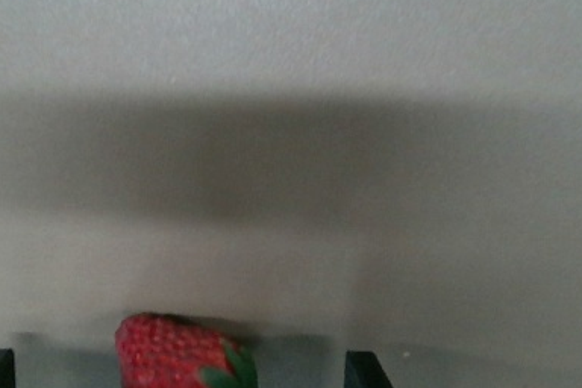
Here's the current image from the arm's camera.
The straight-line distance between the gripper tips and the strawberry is 36 millimeters.
